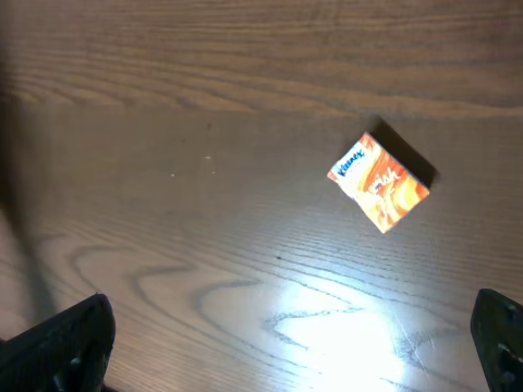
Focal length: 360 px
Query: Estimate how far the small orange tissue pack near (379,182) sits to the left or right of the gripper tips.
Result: Right: 7.6 cm
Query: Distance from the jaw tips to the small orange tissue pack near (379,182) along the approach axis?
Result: 19.9 cm
